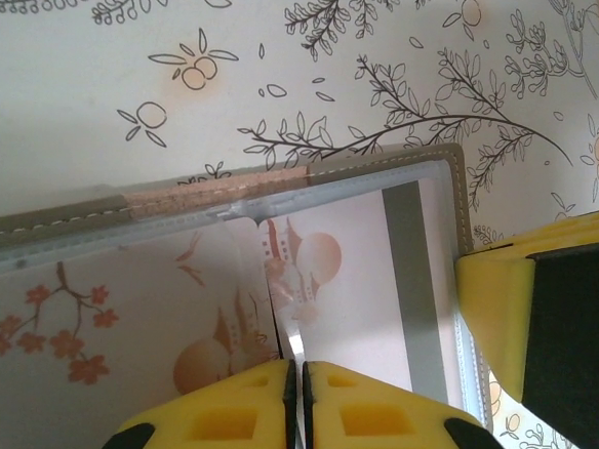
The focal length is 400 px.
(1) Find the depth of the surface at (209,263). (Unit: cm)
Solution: 8.4
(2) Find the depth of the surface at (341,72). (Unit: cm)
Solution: 10.8
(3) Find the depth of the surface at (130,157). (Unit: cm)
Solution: 8.3
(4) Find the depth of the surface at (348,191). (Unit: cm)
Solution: 10.7
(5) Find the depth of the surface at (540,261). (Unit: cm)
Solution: 8.6
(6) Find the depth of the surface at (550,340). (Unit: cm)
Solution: 8.7
